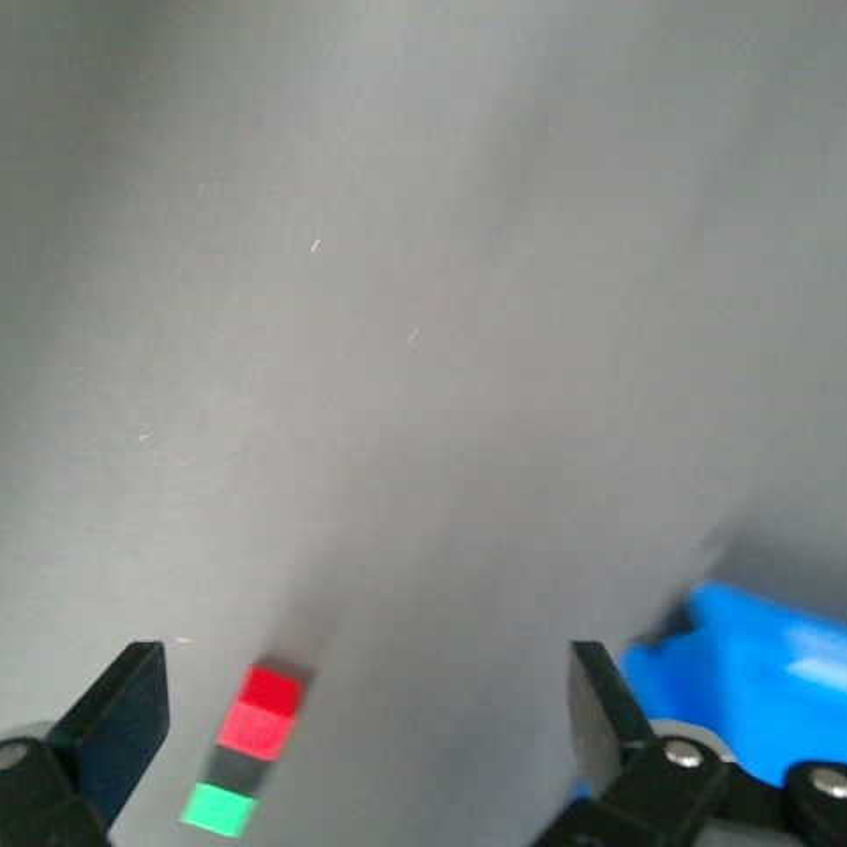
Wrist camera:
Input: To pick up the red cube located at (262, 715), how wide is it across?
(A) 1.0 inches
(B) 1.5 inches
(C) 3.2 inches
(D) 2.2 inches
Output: (B) 1.5 inches
